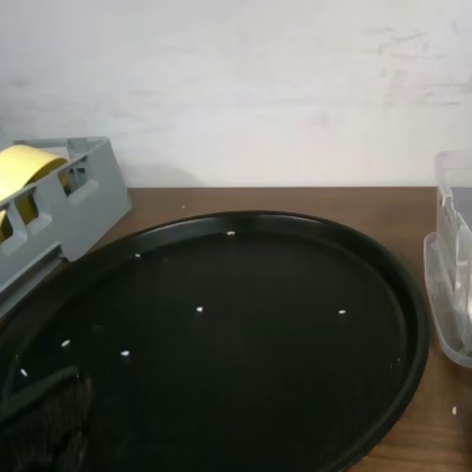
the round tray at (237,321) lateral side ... Left
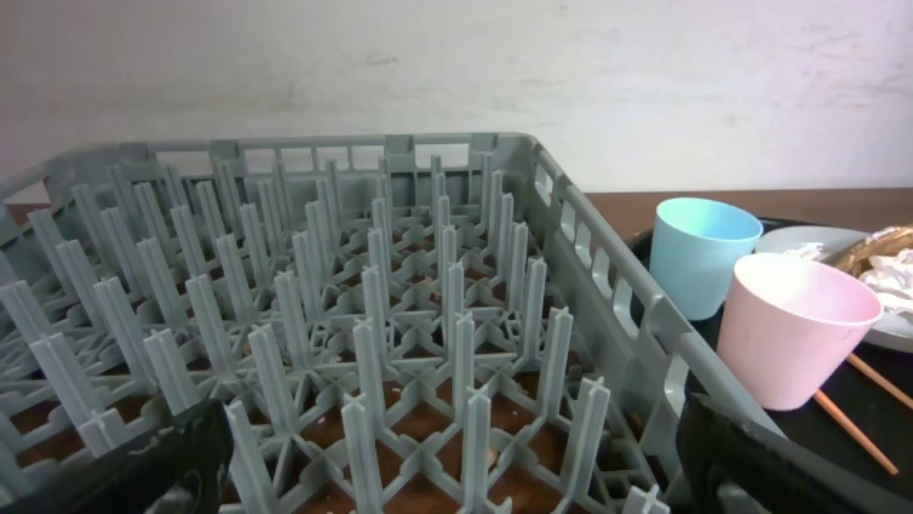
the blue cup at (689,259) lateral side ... Right
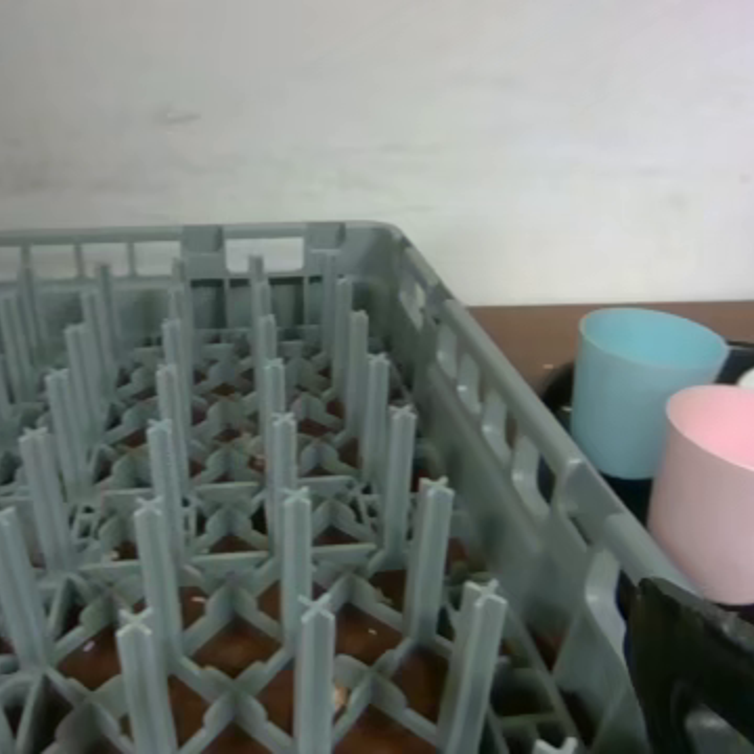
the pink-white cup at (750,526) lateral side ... Right
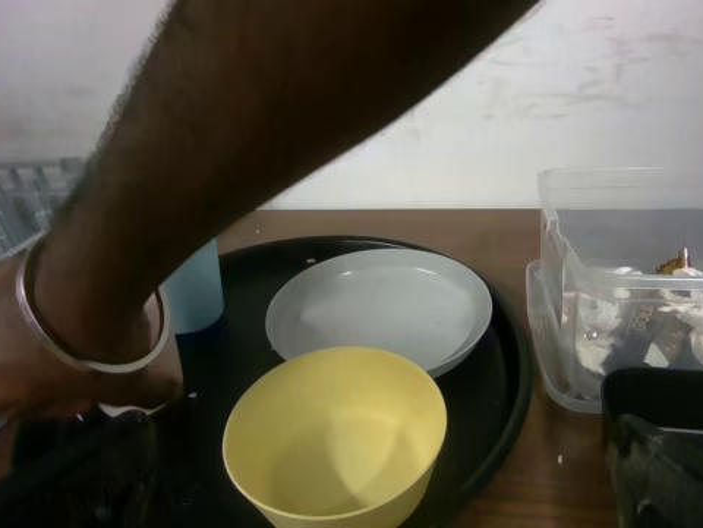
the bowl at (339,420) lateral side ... Left
